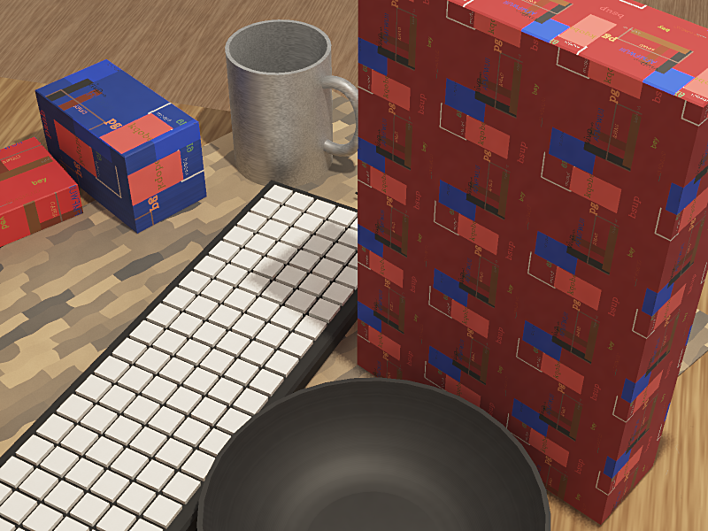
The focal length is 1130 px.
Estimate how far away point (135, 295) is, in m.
0.812
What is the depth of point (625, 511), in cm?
67.4
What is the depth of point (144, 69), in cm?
273.7
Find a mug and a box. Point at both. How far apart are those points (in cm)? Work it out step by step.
Mug: at (284, 103), depth ≈ 85.3 cm
Box: at (123, 143), depth ≈ 82.7 cm
Difference across the image ≈ 12.1 cm
Depth difference = 85.3 - 82.7 = 2.6 cm
Straight-line distance = √(difference across the image² + depth difference²) = √(12.1² + 2.6²) = 12.4 cm
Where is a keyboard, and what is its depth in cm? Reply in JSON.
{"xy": [190, 373], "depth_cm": 73.6}
